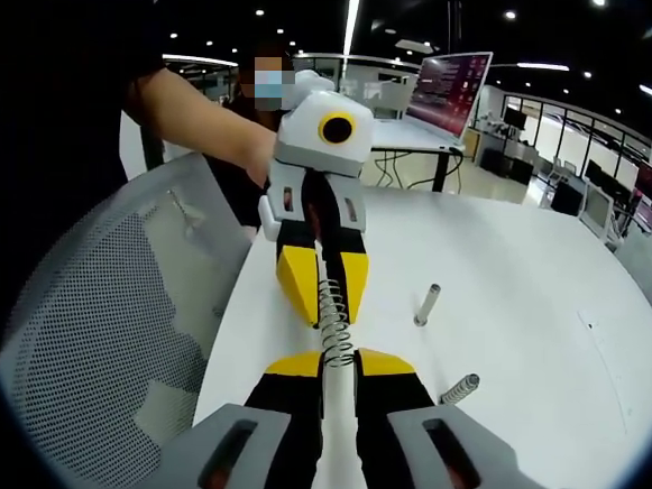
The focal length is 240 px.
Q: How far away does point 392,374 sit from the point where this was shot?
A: Roughly 3.2 inches.
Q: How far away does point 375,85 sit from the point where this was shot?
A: Roughly 179.2 inches.
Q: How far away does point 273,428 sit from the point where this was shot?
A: Roughly 1.9 inches.
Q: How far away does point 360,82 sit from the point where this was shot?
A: Roughly 180.6 inches.
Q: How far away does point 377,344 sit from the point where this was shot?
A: Roughly 9.1 inches.
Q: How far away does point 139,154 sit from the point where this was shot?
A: Roughly 56.1 inches.
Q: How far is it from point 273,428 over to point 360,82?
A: Roughly 236.5 inches.
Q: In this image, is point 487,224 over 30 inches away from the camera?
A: No.
